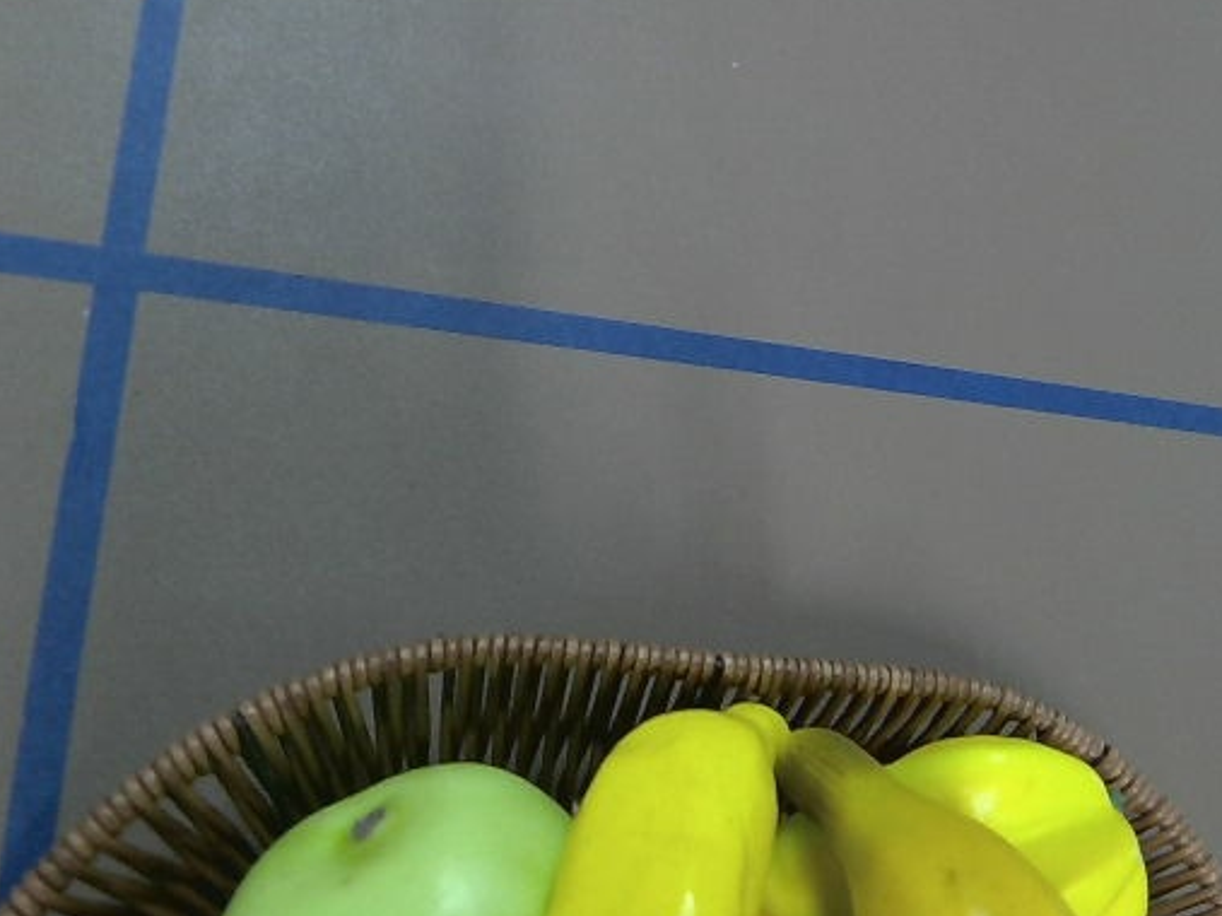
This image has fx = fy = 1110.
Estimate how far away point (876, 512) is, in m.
0.33
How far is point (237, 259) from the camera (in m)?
0.28
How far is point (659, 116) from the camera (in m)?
0.33
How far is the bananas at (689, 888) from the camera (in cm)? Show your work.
Actual size ≈ 3.4 cm
Edge pixels: (559, 867), (763, 901)
Size in the image = √((763 − 559)² + (901 − 867)²) = 207 px
Depth = focal length × actual size / size in the image = 1110 × 3.4 / 207 = 18.2 cm
